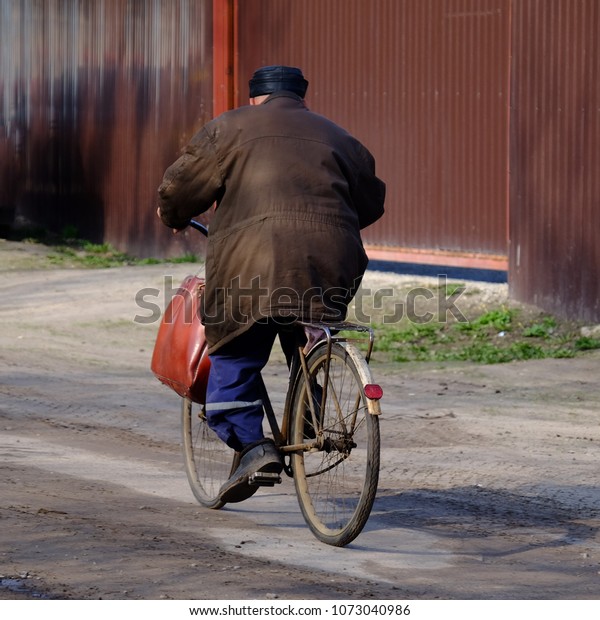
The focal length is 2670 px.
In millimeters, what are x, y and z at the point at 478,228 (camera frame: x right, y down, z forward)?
(1687, -770, 25203)

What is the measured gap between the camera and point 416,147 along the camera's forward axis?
1037 inches

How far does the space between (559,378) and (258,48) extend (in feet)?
37.9

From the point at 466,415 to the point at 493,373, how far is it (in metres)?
3.15

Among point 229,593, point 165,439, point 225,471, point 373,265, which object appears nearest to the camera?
point 229,593

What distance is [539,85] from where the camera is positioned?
22.8 m

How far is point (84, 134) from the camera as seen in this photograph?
113ft

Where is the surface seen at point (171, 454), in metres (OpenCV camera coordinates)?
(-0.68, 0.76, 14.10)

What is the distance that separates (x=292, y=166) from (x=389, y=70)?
1656 centimetres

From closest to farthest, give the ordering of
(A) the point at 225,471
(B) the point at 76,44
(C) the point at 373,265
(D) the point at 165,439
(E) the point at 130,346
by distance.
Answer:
1. (A) the point at 225,471
2. (D) the point at 165,439
3. (E) the point at 130,346
4. (C) the point at 373,265
5. (B) the point at 76,44

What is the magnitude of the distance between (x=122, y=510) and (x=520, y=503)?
1922 mm

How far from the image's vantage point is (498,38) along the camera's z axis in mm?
24547

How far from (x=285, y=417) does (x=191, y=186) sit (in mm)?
1033

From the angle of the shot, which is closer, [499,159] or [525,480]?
[525,480]

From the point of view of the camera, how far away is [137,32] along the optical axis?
3266 cm

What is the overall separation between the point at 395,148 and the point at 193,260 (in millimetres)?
4383

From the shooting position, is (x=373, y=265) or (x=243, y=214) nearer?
(x=243, y=214)

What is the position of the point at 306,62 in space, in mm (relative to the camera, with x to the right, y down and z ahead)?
(69, -2640, 28453)

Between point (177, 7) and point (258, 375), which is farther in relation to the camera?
point (177, 7)

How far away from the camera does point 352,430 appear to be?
10.1 metres

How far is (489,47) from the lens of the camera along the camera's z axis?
81.1ft

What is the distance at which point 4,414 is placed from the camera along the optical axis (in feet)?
51.9

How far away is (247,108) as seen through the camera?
10523 mm
